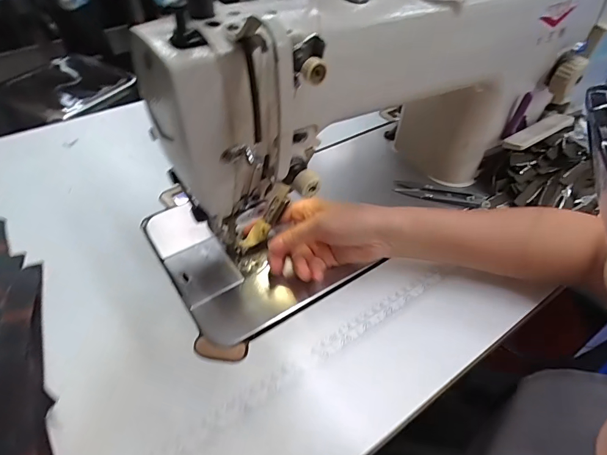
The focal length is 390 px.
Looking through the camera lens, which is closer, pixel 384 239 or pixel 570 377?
pixel 570 377

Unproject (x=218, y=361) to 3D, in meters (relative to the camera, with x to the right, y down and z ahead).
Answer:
(-0.070, 0.110, 0.320)

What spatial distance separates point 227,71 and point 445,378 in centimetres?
28.7

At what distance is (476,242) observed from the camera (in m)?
0.355

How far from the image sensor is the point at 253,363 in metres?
0.321

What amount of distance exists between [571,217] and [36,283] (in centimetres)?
48.7

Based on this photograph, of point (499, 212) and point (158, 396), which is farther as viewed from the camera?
point (499, 212)

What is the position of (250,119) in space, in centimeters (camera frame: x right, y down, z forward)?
(-3.4, -6.9, 24.8)

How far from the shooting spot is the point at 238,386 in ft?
1.008

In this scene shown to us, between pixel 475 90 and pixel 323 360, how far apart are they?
0.964 feet

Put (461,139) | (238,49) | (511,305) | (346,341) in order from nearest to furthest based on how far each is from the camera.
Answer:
1. (238,49)
2. (346,341)
3. (511,305)
4. (461,139)

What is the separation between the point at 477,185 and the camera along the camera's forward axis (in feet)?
1.596

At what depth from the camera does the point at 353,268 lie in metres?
0.386

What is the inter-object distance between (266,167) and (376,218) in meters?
0.115

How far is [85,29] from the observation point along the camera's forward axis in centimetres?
137.5

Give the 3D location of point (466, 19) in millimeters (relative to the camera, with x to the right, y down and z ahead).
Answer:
(132, -169, 314)

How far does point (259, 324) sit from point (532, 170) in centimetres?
37.6

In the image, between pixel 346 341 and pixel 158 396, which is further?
pixel 346 341

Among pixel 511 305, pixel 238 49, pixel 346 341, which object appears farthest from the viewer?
pixel 511 305

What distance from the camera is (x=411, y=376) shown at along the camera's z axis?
0.324 m

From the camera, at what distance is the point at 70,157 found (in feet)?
1.551

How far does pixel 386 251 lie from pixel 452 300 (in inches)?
3.30

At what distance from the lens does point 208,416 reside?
29.2cm
